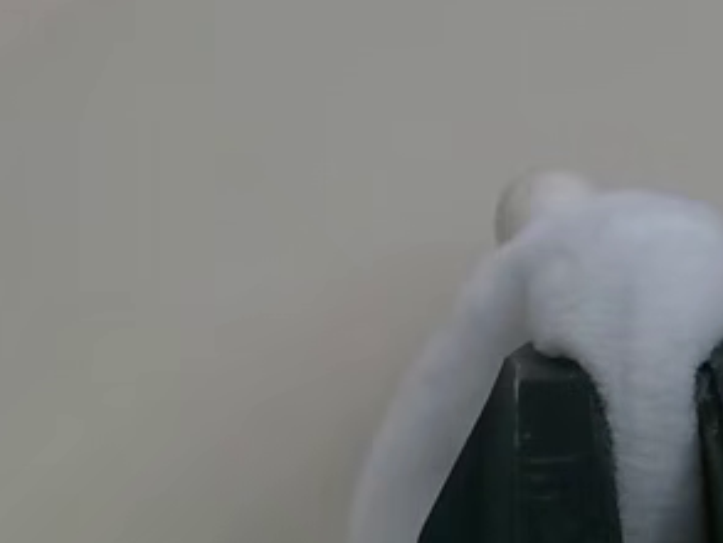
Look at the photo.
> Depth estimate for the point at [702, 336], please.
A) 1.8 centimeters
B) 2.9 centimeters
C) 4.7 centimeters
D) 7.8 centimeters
D
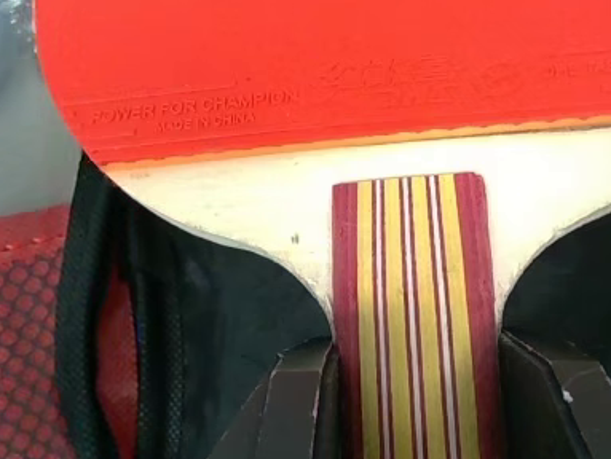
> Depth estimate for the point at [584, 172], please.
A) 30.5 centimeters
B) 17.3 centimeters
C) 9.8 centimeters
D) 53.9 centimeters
C
